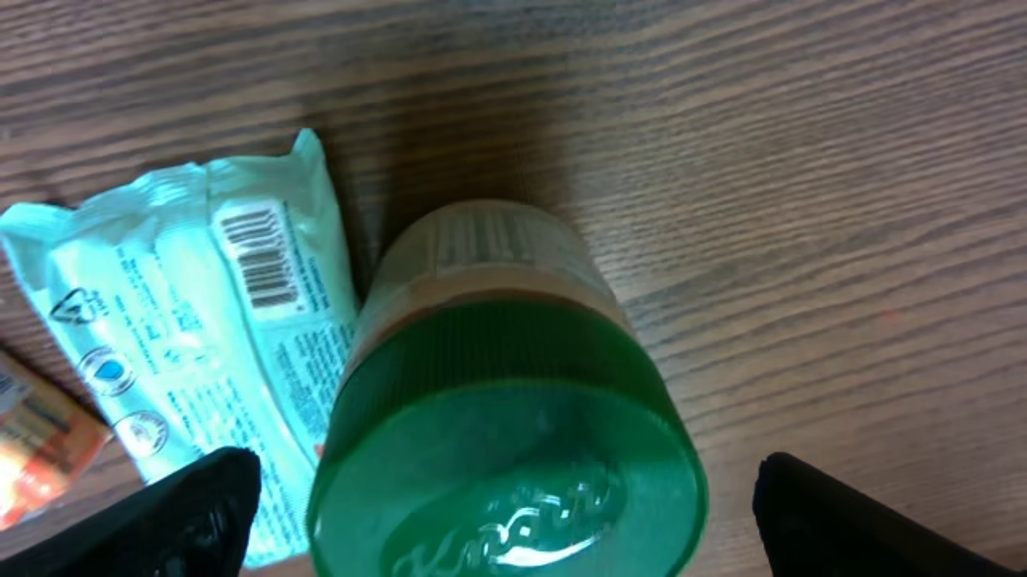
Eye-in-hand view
Is the 3 cm opening of the gripper too small for the barcode at (254,234)? Return a boolean. -> false
Centring the barcode at (254,234) horizontally in the frame: does it need to travel right or left? -> right
To be centred horizontally in the shot, must the teal packet at (183,278) move to the right or to the left? -> right
